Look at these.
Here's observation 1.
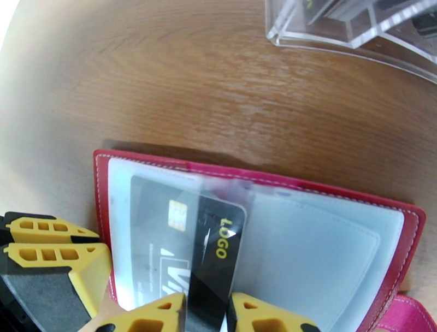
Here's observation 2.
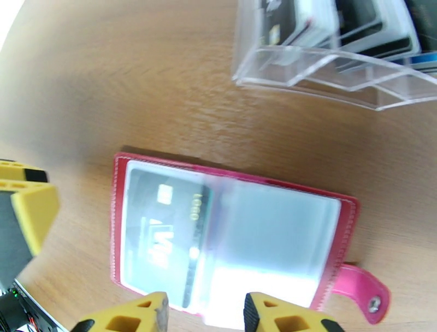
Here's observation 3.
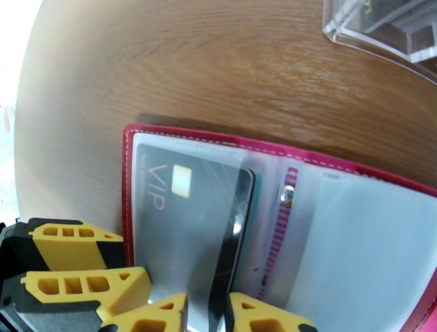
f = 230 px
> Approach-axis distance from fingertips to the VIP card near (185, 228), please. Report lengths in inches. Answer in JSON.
{"value_in": 0.6}
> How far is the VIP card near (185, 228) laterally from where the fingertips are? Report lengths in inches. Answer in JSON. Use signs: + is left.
{"left_in": 0.6}
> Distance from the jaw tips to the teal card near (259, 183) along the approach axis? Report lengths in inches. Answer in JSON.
{"value_in": 0.5}
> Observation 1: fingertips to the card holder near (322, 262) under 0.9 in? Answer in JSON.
{"value": false}
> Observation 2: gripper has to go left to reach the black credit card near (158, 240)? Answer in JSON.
{"value": true}
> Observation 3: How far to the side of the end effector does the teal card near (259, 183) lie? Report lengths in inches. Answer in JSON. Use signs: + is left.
{"left_in": -0.5}
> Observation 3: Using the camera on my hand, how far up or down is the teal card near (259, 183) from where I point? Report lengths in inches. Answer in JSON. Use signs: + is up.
{"up_in": 1.9}
